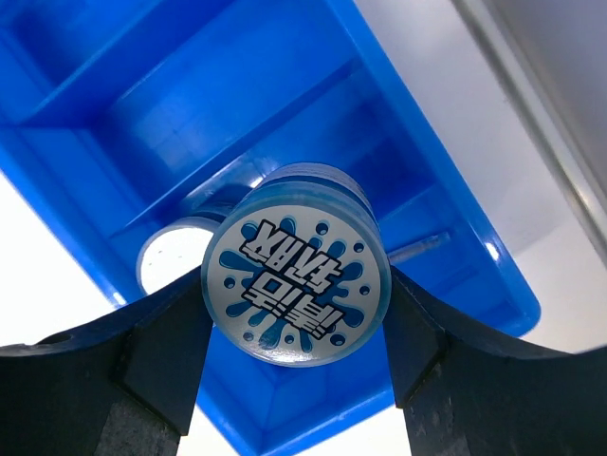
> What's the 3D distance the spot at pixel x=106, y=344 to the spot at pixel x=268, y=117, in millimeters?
199 millimeters
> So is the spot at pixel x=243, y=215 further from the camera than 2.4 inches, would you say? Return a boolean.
true
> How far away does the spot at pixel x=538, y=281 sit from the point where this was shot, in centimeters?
27.8 centimeters
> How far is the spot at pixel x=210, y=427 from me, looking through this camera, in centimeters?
32.8 centimeters
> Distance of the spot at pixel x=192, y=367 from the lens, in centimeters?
11.6 centimeters
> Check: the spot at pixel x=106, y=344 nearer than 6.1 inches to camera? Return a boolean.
true
